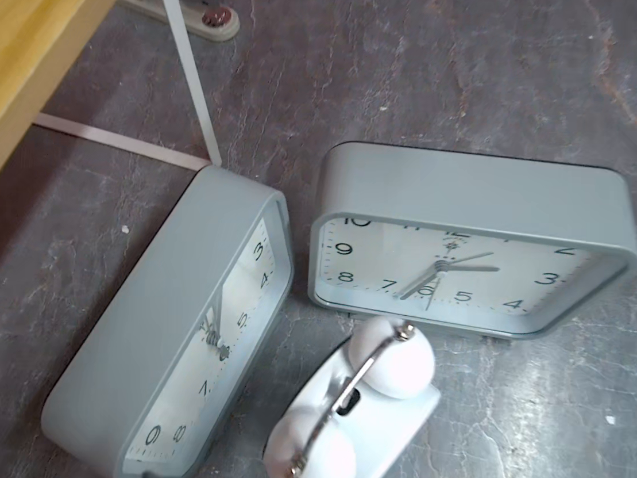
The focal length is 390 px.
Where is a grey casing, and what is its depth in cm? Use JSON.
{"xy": [103, 396], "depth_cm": 15.7}
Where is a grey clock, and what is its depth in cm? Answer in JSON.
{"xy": [524, 240], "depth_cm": 16.8}
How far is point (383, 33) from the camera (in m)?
0.36
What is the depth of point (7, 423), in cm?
25.9
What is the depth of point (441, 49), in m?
0.35
